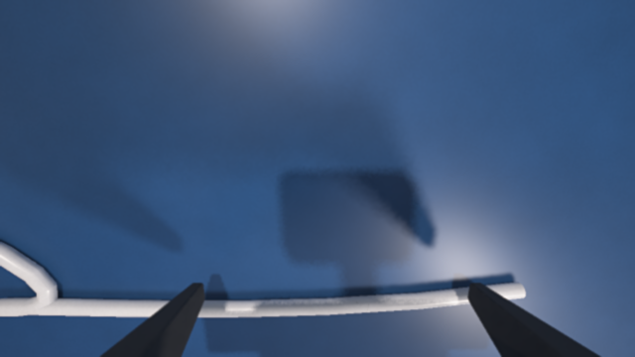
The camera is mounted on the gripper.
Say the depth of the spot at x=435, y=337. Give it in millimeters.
~142 mm
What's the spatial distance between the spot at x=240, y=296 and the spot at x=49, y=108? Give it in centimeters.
~10 cm
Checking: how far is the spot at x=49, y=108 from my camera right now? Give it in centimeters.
~10 cm
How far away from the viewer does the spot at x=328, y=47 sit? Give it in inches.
~4 in
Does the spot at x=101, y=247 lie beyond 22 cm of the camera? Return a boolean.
false
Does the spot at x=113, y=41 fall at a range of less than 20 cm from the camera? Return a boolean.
true
